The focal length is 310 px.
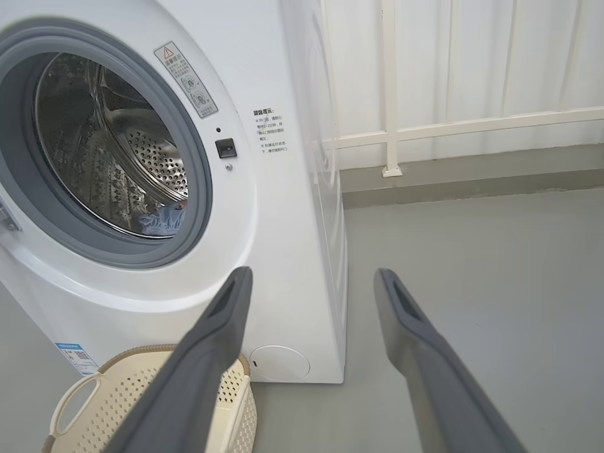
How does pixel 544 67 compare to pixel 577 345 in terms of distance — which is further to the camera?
pixel 544 67

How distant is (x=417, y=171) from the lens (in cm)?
115.8

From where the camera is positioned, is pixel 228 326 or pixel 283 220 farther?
pixel 283 220

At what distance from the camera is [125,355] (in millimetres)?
556

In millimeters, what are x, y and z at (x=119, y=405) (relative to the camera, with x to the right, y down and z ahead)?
(-331, 326, 551)

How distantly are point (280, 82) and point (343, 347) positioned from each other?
0.453 m

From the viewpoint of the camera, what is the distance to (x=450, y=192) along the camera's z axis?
106.2cm

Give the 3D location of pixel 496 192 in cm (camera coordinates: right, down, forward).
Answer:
(66.5, -11.6, 104.0)

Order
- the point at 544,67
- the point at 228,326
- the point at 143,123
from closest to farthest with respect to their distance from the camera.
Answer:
the point at 228,326
the point at 143,123
the point at 544,67

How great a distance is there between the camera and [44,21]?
323 mm

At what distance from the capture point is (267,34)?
28.9cm

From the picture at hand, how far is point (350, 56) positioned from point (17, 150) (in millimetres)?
915

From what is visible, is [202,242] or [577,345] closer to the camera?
[202,242]

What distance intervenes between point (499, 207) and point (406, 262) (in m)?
0.412

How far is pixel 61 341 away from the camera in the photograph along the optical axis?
2.000ft

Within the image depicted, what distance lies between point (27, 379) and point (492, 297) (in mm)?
1106

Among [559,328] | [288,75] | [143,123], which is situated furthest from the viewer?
[143,123]

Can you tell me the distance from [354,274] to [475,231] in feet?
1.286

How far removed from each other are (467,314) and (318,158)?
0.491 meters

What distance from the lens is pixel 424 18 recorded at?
3.066 feet

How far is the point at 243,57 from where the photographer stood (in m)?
0.302

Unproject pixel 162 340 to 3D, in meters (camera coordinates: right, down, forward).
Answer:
(-0.252, 0.206, 0.556)

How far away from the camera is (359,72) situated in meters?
1.020
